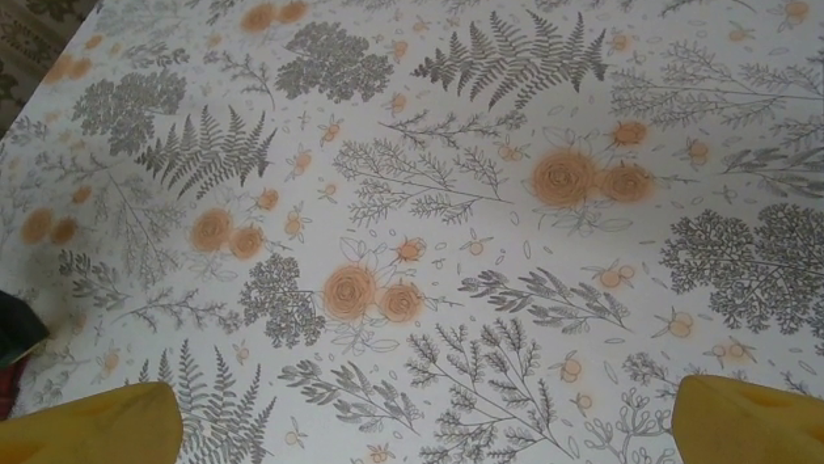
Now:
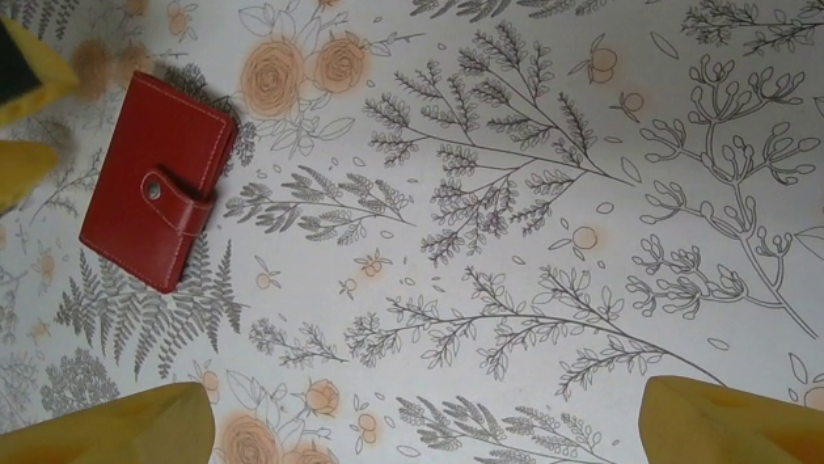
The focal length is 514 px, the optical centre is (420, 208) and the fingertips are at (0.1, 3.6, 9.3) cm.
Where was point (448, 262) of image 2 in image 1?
out of view
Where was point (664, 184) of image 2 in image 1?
out of view
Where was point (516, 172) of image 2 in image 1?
[499, 422]
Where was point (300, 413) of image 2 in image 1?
out of view
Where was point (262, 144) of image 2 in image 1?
[326, 335]
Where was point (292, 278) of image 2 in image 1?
[315, 444]
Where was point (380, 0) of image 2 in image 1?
[440, 272]
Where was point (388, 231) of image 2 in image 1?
[399, 433]
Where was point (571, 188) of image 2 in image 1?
[533, 446]
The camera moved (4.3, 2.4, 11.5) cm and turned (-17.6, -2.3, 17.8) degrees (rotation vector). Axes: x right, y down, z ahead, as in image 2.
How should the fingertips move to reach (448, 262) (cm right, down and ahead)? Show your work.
Same point in image 1: out of view, so can't triangulate
Depth ≈ 22.2 cm
Right of the camera = (x - centre x) * depth / focal length = (448 - 420) * 22.2 / 514 = 1.2 cm
Down from the camera = (y - centre y) * depth / focal length = (262 - 208) * 22.2 / 514 = 2.3 cm
From the fingertips = (right, down, depth) - fingertips = (1.2, 2.3, 22.2) - (0.1, 3.6, 9.3) = (1.1, -1.3, 12.9) cm
Would the fingertips close on that exact spot? no
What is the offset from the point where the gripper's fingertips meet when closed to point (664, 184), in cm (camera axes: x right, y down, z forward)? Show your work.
Same point in image 1: out of view, so can't triangulate
Depth ≈ 18.9 cm
Right of the camera = (x - centre x) * depth / focal length = (664 - 420) * 18.9 / 514 = 9.0 cm
Down from the camera = (y - centre y) * depth / focal length = (184 - 208) * 18.9 / 514 = -0.9 cm
From the fingertips = (right, down, depth) - fingertips = (9.0, -0.9, 18.9) - (0.1, 3.6, 9.3) = (8.9, -4.5, 9.6) cm
Would the fingertips close on that exact spot? no
